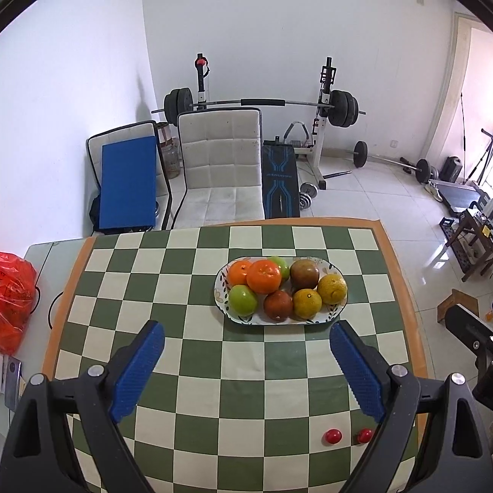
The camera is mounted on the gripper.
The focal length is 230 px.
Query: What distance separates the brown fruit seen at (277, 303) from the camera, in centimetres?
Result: 40.7 cm.
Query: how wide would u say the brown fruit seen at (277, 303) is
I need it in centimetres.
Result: 5.4 cm.
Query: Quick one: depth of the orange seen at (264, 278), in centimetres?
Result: 40.4 cm.
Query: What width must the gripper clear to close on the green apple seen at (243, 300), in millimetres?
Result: 60 mm.
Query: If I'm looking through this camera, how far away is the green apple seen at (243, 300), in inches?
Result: 16.3 in.
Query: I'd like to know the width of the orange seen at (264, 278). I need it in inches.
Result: 2.5 in.
